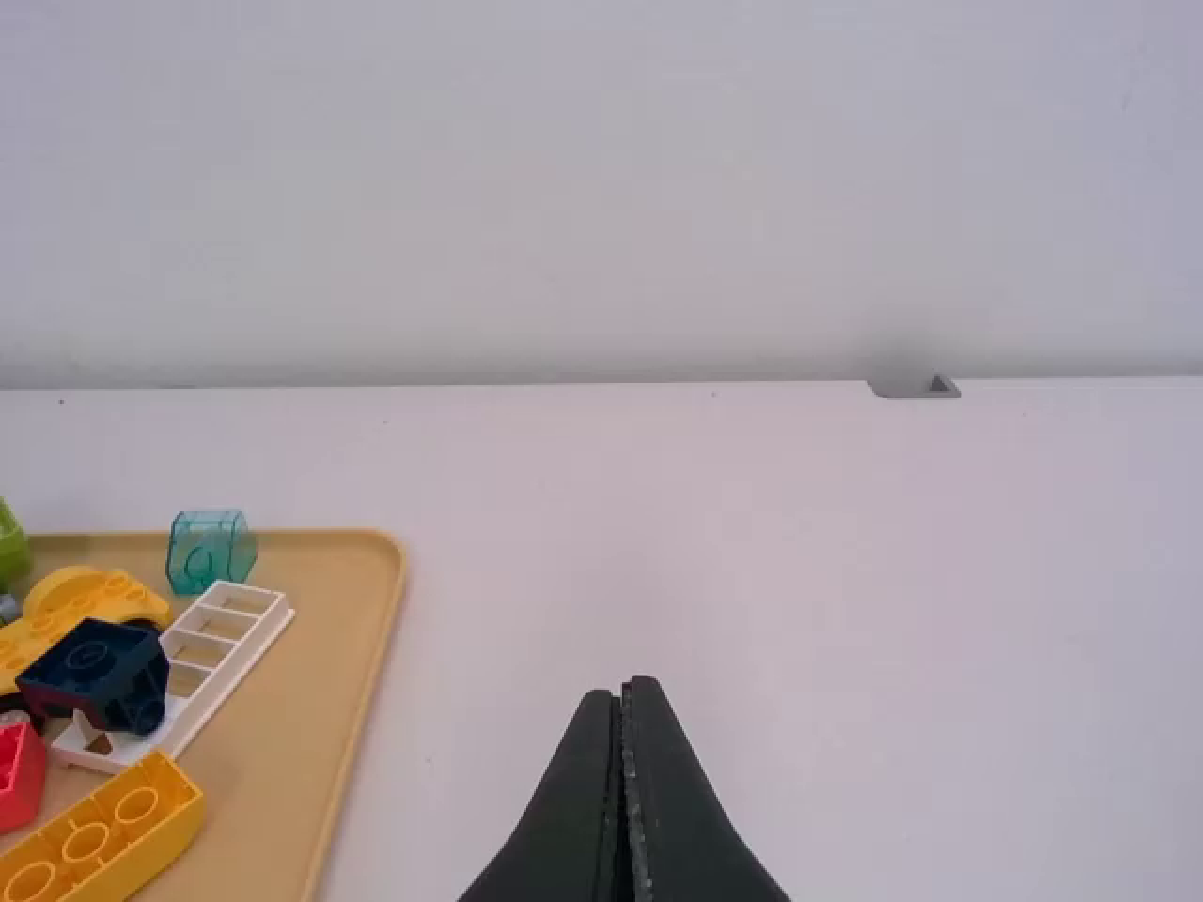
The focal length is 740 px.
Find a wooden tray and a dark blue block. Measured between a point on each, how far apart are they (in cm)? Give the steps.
Wooden tray: at (269, 762), depth ≈ 29.1 cm
Dark blue block: at (102, 671), depth ≈ 26.8 cm
Gap in the image plane ≈ 6.6 cm
Depth gap = 29.1 − 26.8 = 2.3 cm
Total distance = √(gap in the image plane² + depth gap²) = √(6.6² + 2.3²) = 7.0 cm
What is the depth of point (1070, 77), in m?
0.485
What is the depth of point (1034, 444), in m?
0.499
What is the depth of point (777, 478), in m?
0.463
